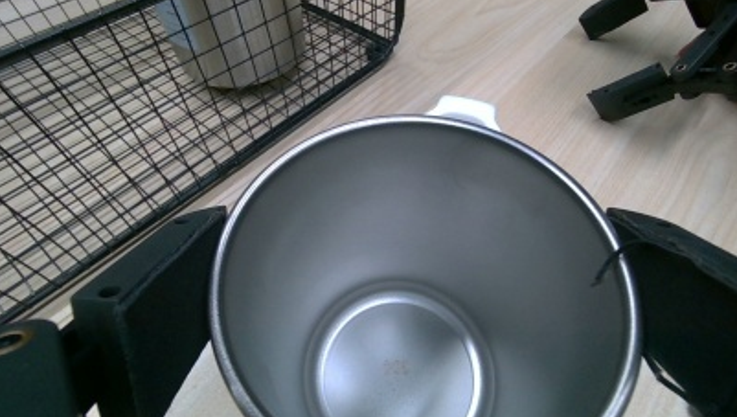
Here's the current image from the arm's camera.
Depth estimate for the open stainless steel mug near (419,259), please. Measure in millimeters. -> roughly 132 mm
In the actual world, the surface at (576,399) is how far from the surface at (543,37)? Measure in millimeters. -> roughly 302 mm
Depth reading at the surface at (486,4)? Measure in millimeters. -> roughly 339 mm
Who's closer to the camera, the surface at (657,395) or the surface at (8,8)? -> the surface at (657,395)
